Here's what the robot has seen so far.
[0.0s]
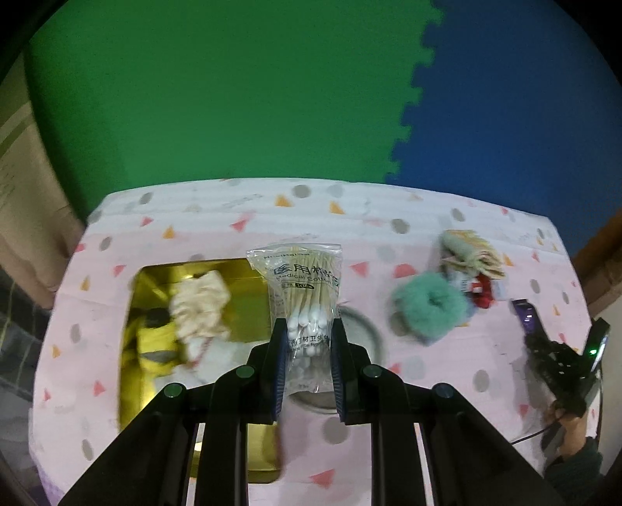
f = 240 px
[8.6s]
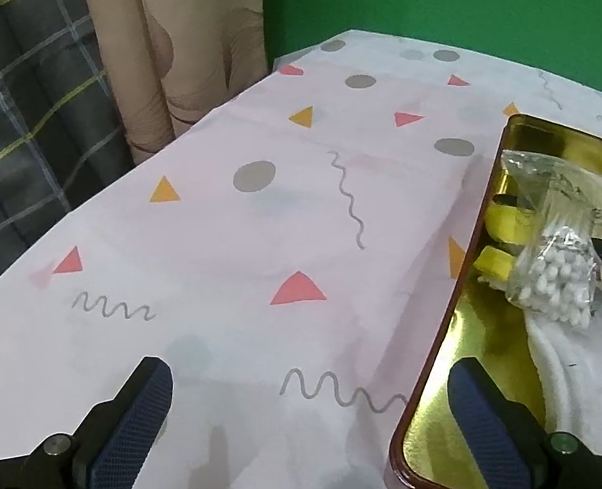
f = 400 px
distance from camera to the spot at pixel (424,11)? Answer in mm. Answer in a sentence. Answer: As far as I can tell, the spot at pixel (424,11) is 423 mm from the camera.
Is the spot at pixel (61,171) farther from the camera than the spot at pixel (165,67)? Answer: Yes
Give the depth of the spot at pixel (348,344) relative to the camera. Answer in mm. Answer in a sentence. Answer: In camera coordinates, the spot at pixel (348,344) has a depth of 187 mm.
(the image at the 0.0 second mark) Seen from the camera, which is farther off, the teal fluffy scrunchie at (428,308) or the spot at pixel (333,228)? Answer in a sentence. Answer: As for the teal fluffy scrunchie at (428,308) and the spot at pixel (333,228), the farther away is the spot at pixel (333,228).
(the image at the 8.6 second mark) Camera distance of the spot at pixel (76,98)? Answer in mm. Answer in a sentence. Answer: The spot at pixel (76,98) has a depth from the camera of 572 mm.
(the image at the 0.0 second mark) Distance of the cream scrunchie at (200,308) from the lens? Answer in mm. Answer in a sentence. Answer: Along the camera's viewing axis, the cream scrunchie at (200,308) is 246 mm out.
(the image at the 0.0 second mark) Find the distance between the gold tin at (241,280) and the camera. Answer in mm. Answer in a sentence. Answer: Looking through the camera, the gold tin at (241,280) is about 298 mm away.
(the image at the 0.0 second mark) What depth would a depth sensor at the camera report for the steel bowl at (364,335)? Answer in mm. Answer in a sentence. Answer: As far as I can tell, the steel bowl at (364,335) is 269 mm from the camera.
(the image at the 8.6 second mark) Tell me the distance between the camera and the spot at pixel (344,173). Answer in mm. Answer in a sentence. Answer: The camera depth at the spot at pixel (344,173) is 275 mm.
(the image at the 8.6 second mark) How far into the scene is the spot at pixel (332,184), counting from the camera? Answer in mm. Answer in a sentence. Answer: The camera is separated from the spot at pixel (332,184) by 268 mm.
